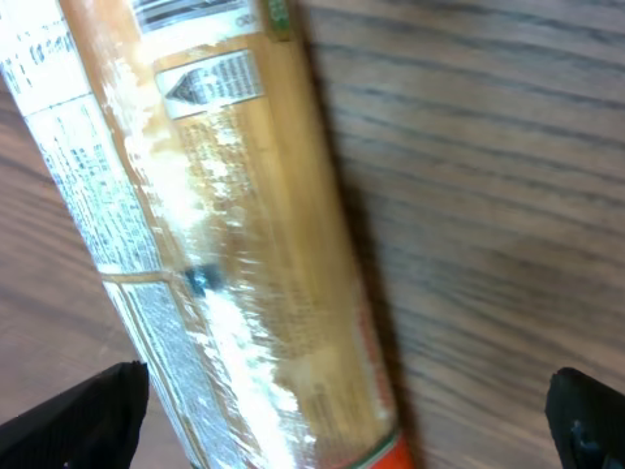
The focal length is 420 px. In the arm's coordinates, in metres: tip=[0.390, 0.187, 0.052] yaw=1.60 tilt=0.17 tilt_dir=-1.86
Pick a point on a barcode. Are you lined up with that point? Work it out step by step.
Barcode: pixel (152, 20)
Going straight down, the gripper lands at: (372, 287)
Error right in the picture ≈ -0.050 m
Error up in the picture ≈ 0.077 m
Picture right, in the arm's axes = (cos(yaw), sin(yaw)) = (cos(1.60), sin(1.60)) = (-0.029, 1.000)
Picture up, in the arm's axes = (-sin(yaw), cos(yaw)) = (-1.000, -0.029)
Move = error right × picture right + error up × picture up = -0.050 × (-0.029, 1.000) + 0.077 × (-1.000, -0.029) = (-0.076, -0.052) m
Goal = tip + move = (0.390, 0.187) + (-0.076, -0.052) = (0.314, 0.135) m
Length of the move = √((-0.076)² + (-0.052)²) = 0.092 m
Lined up (within 0.02 m)? 0.092 ≥ 0.02, so no
